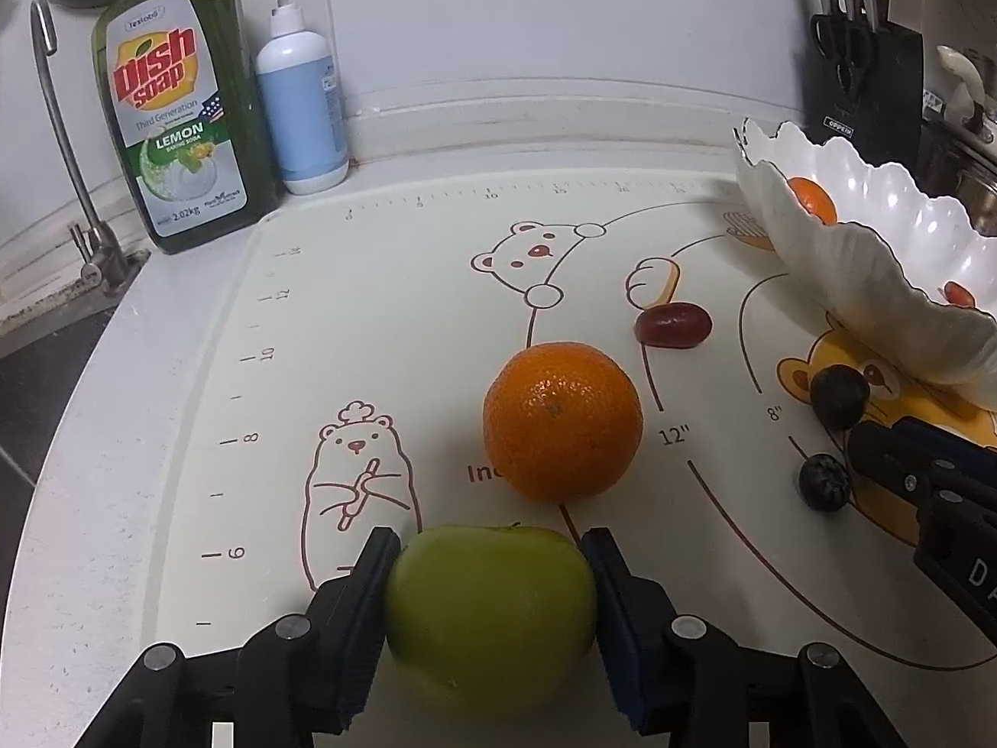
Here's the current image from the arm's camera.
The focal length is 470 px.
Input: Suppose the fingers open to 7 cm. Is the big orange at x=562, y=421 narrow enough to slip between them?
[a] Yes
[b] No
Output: [a]
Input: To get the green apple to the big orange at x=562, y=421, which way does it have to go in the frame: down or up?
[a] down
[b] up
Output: [b]
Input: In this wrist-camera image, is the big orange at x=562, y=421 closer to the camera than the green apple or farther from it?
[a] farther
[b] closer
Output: [a]
